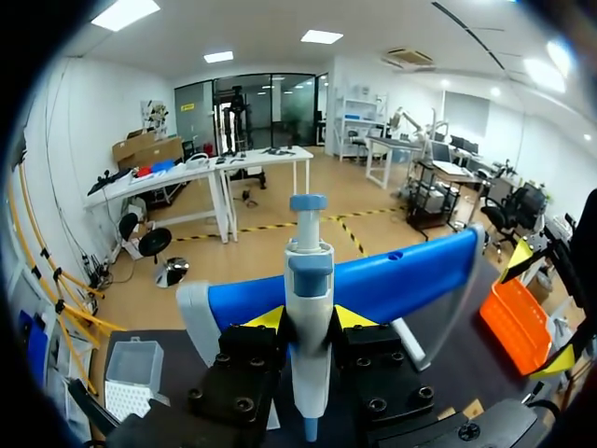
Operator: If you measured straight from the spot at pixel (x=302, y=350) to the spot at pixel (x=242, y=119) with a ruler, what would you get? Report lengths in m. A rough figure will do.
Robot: 3.1
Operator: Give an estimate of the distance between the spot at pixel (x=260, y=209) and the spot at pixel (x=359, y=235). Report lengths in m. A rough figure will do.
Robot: 1.2
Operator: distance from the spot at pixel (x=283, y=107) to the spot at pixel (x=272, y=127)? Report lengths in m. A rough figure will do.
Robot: 0.6
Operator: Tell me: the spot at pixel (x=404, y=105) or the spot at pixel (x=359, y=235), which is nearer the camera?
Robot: spot at pixel (x=359, y=235)
